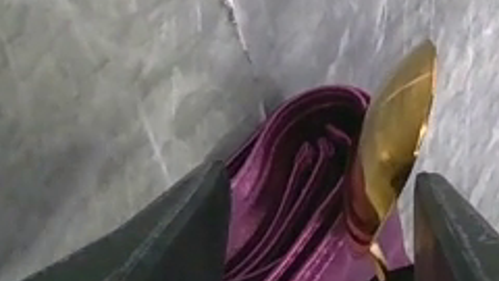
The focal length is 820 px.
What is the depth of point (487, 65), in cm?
33.3
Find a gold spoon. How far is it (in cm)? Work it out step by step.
Position in the image: (391, 134)
Edges: (358, 148), (414, 163)
Apparent size = √((414 − 358)² + (163 − 148)²) = 58 px
Physical size ≈ 1.1 cm
Depth = focal length × physical size / apparent size = 820 × 1.1 / 58 = 15.6 cm
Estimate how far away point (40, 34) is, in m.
0.152
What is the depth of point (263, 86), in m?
0.210
